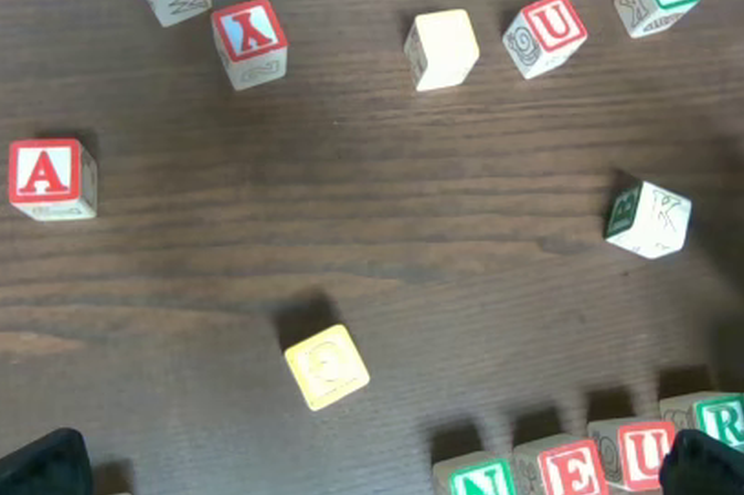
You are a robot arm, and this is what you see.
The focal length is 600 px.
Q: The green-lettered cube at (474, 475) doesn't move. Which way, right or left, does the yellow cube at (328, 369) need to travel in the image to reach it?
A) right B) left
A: A) right
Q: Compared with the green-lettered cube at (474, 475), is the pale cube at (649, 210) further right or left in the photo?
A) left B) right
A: B) right
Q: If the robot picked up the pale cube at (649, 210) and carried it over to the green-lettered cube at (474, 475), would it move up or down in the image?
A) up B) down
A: B) down
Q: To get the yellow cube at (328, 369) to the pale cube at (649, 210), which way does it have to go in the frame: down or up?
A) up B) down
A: A) up
